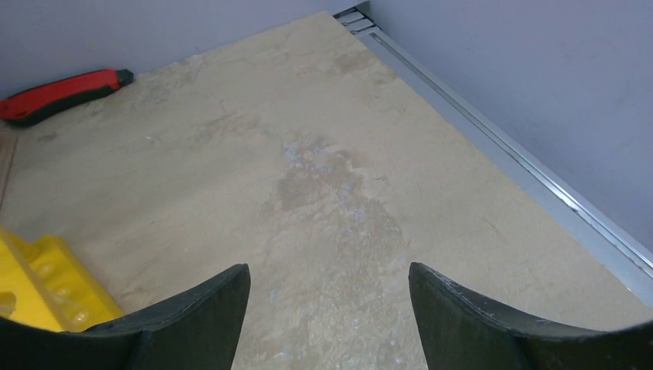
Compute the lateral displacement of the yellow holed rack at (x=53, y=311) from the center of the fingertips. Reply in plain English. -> Approximately 0.134 metres to the left.
